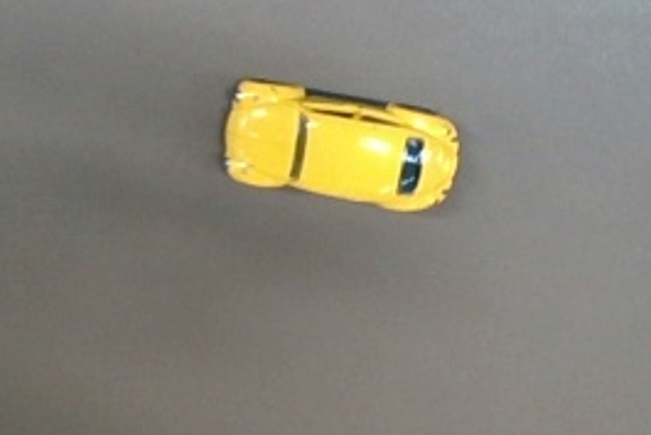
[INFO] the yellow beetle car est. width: 1.7 in.
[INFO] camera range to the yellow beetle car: 16.1 in.
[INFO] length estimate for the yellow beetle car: 4.0 in.
